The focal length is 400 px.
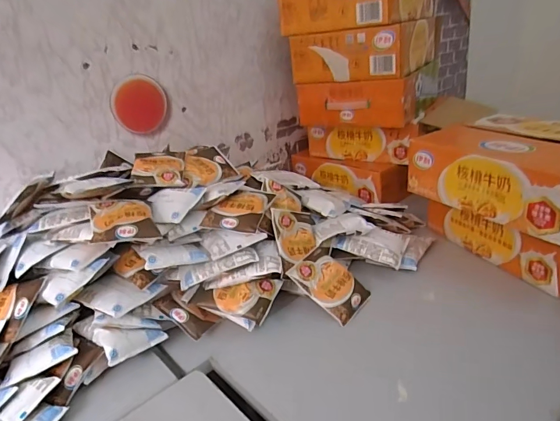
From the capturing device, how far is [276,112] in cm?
111.4

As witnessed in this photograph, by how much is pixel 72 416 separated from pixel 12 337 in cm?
14.3

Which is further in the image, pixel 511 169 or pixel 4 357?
pixel 511 169

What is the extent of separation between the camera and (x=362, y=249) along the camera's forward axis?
0.761 metres

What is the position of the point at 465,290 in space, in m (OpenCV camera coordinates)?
(0.322, 0.137, 0.694)

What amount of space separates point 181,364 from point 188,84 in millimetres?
610

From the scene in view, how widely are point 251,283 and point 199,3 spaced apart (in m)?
0.636

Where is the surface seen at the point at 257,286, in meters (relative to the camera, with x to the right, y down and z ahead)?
(-0.037, 0.125, 0.666)

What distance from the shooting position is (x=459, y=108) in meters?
1.117

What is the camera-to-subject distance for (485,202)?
0.685 m

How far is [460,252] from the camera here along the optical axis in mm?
799

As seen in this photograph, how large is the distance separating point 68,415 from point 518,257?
74.9cm

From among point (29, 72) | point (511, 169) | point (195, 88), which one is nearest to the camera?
point (511, 169)

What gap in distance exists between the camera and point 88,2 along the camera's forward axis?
29.24 inches

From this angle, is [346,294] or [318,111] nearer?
[346,294]

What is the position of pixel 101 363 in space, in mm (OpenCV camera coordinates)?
(-264, 226, 594)

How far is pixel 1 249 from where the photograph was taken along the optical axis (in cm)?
63.2

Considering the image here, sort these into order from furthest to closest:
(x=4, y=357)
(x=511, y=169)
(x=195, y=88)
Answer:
(x=195, y=88)
(x=511, y=169)
(x=4, y=357)

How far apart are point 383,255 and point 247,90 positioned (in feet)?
1.809

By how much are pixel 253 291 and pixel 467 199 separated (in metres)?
0.410

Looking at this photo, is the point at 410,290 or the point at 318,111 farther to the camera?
the point at 318,111

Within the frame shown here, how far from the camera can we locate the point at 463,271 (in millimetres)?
746

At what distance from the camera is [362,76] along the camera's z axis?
2.970 feet
